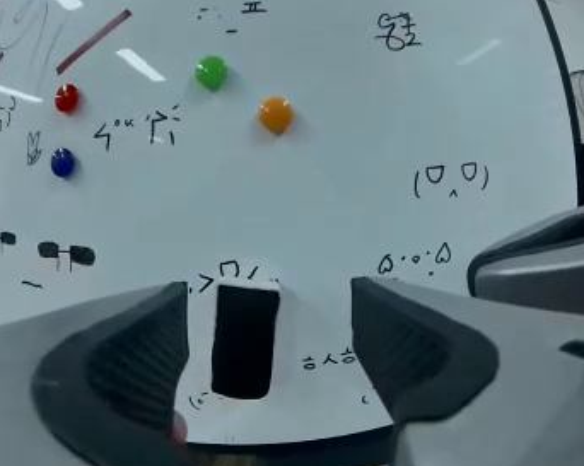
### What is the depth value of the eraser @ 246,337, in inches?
8.8 in.

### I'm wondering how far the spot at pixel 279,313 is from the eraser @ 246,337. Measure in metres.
0.041 m.

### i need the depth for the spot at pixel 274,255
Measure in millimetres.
237 mm.

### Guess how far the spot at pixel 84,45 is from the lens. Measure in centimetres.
17.2 cm.

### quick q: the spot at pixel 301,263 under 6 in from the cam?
No.

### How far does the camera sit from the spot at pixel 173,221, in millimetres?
223 mm.

